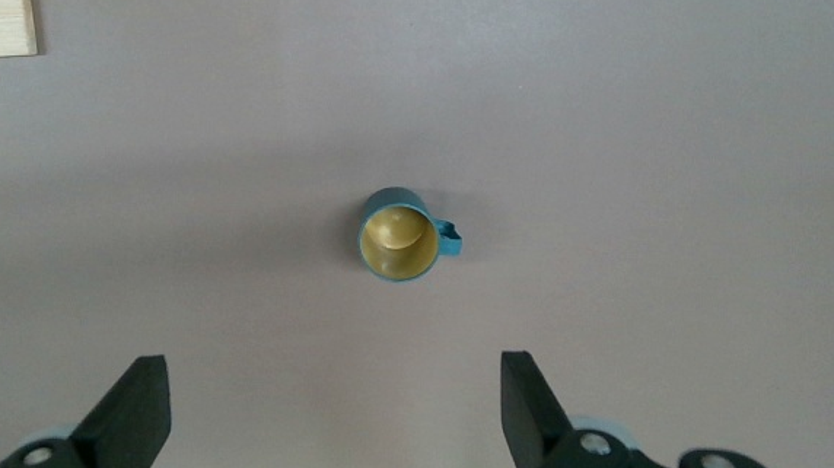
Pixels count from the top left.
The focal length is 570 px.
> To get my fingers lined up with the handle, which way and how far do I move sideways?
About 9.6 centimeters to the right, I think.
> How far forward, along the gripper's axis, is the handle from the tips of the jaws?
Still 41.1 centimeters.
